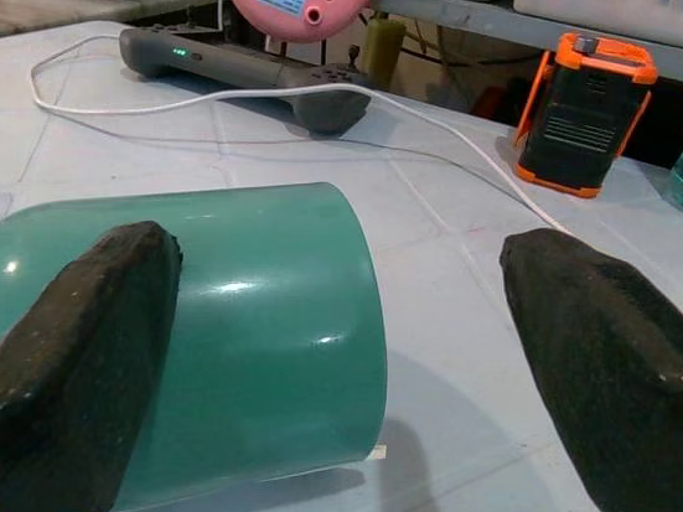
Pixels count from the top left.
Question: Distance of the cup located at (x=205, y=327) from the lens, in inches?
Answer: About 3.8 inches from the camera.

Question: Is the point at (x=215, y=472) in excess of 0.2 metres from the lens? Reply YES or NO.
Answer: NO

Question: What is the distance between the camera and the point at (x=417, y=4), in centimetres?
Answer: Its depth is about 40.4 centimetres.

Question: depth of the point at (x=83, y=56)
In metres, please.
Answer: It's about 0.421 metres away.

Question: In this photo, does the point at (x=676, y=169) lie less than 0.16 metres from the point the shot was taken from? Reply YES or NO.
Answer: NO

